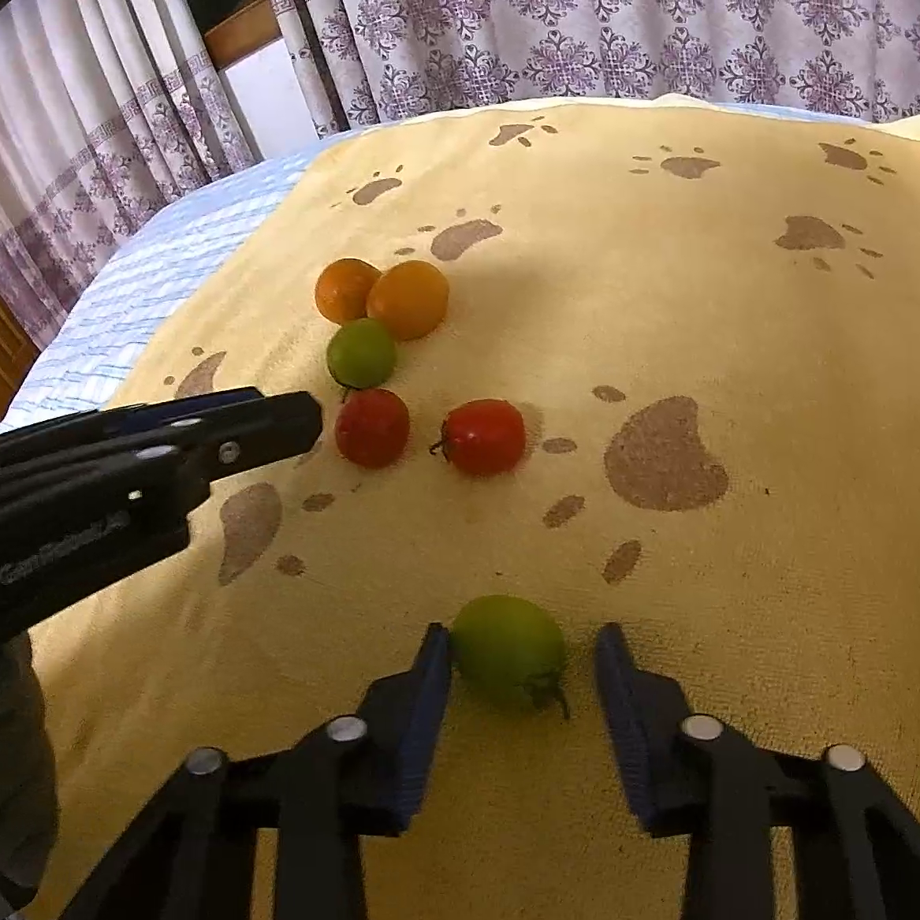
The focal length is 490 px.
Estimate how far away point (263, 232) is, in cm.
33.2
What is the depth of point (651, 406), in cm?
15.5
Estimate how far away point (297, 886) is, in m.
0.042
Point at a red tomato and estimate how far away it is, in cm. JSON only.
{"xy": [374, 425], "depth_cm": 16.0}
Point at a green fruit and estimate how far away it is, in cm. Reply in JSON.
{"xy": [509, 649], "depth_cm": 10.9}
